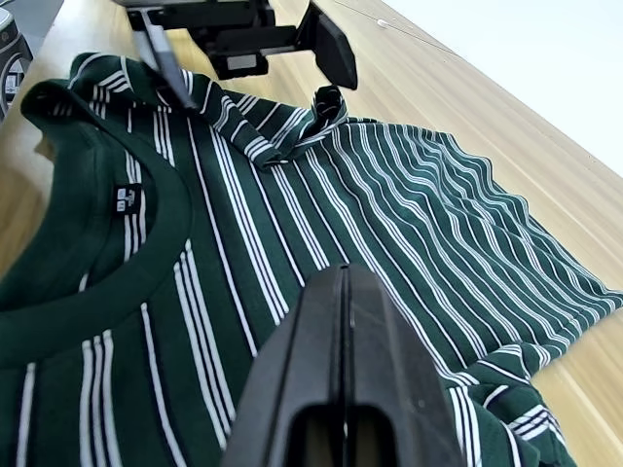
Q1. i need the depth for pixel (485, 249)
A1. About 28.1 centimetres.

Q2. pixel (371, 140) vs pixel (227, 178), which is further away
A2. Pixel (371, 140).

Q3. Tell me the distance between pixel (141, 367) and pixel (485, 249).
A3. About 28.5 centimetres.

Q4. Tell me: pixel (141, 367) or pixel (425, 378), which is nearer the camera?
A4. Pixel (425, 378).

Q5. Compared with pixel (47, 348), is pixel (404, 204) closer to the camera? Write 1 for yes and 0 for no.
A5. 0

